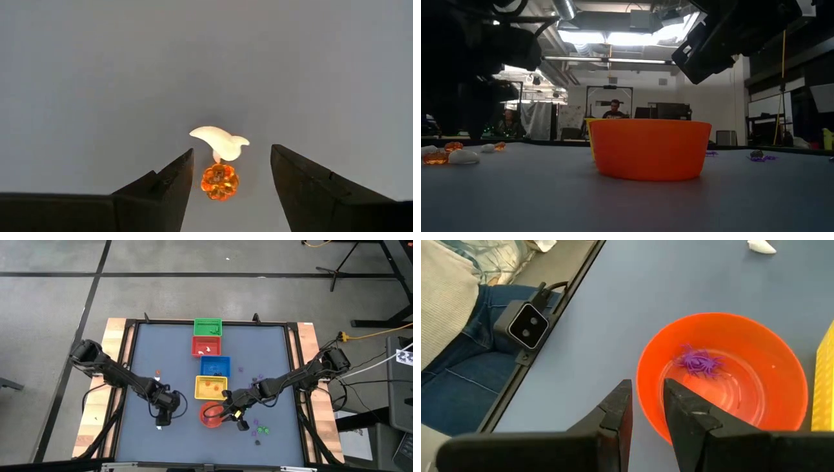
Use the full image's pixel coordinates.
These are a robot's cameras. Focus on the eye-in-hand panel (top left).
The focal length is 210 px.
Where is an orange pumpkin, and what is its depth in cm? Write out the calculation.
Pixel: (219, 182)
Edges: (216, 200), (223, 164)
Size in the image = sqrt((223 - 216)^2 + (200 - 164)^2) = 37 px
Physical size ≈ 2.2 cm
Depth = focal length * physical size / size in the image = 210 * 2.2 / 37 = 12.5 cm
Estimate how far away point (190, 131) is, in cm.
13.3
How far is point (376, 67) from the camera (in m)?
0.147
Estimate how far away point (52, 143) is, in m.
0.121
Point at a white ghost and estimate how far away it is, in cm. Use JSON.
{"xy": [220, 141], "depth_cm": 12.2}
